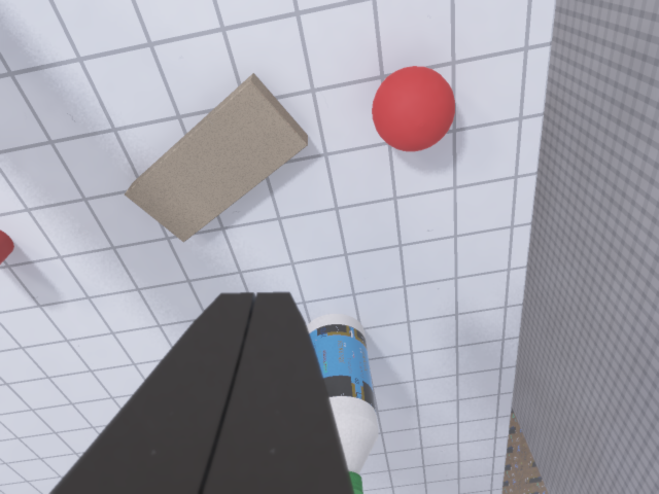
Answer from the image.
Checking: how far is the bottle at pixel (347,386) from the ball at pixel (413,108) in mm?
About 238mm

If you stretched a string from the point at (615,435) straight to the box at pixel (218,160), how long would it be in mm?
About 899mm

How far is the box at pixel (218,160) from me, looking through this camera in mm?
About 327mm

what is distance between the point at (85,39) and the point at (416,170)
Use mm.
About 258mm

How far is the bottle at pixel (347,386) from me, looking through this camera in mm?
About 383mm

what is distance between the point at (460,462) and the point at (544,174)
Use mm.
About 616mm

